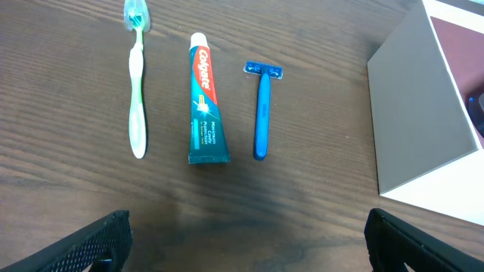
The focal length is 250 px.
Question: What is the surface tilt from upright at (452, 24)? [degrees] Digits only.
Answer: 7

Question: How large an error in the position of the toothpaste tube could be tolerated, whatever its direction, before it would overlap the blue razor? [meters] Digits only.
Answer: 0.021

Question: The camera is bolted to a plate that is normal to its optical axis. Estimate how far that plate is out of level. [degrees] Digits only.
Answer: 33

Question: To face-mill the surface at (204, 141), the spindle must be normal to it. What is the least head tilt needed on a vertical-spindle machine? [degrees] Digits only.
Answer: 7

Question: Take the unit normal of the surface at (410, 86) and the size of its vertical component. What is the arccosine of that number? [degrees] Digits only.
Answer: 87

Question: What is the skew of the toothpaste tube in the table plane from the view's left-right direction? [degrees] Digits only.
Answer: 84

